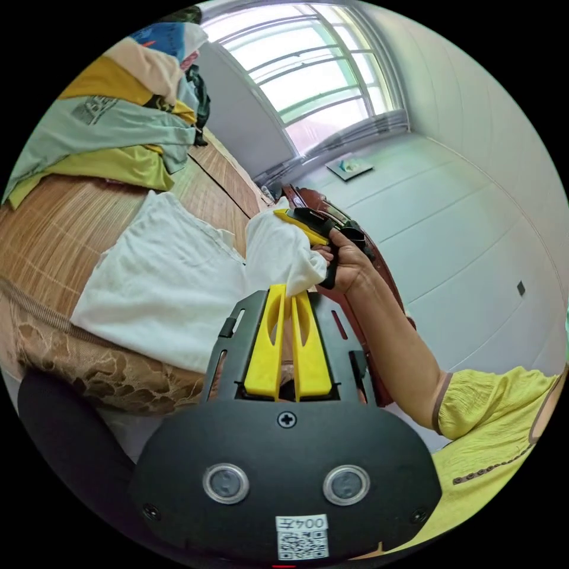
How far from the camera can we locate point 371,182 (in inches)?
85.92

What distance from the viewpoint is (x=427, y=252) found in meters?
1.510

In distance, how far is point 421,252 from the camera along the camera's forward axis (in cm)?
155.4

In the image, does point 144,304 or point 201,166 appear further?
point 201,166

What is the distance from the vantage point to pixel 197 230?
1.516 ft

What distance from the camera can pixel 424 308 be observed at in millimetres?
1379

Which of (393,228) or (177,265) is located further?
(393,228)

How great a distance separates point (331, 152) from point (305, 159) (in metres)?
0.569

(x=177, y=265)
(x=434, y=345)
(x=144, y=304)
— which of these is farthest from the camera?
(x=434, y=345)

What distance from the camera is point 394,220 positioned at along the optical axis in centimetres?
182.4

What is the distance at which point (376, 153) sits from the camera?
235.2 cm

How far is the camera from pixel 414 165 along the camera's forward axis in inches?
75.18

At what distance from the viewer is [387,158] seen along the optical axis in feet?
7.242

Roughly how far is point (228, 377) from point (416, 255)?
2.177 meters

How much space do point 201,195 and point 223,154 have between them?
1276 millimetres

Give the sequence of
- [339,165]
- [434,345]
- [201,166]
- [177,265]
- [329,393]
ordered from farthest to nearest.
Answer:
[339,165]
[434,345]
[201,166]
[177,265]
[329,393]

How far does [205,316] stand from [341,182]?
10.026ft

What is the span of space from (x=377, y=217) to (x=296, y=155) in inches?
78.86

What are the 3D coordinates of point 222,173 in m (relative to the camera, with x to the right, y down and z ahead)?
(-0.496, -0.886, 1.028)

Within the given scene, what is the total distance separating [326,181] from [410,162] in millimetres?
1647

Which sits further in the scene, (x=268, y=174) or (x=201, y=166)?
(x=268, y=174)

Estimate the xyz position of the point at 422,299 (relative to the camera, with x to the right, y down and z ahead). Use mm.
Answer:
(1403, 77, 1417)

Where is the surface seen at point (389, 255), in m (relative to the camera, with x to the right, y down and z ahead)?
(1.180, -0.420, 1.735)
